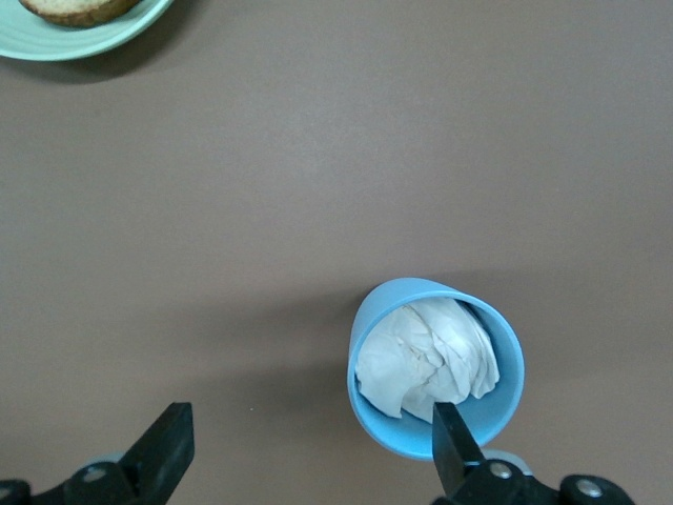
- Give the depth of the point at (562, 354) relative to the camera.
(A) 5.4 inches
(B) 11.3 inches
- B
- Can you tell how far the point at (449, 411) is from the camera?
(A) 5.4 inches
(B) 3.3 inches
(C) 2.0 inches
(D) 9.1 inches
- A
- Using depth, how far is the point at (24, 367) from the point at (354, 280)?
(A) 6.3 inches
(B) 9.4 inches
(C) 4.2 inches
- B
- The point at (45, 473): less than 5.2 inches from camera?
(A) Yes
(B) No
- B
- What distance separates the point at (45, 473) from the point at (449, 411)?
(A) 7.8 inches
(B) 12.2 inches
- B
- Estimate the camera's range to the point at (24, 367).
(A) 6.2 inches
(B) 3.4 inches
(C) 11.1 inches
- C
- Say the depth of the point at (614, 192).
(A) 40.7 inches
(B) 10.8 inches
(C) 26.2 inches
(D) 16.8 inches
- B
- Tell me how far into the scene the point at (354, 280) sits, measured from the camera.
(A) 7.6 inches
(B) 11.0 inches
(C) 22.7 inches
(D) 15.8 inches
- B
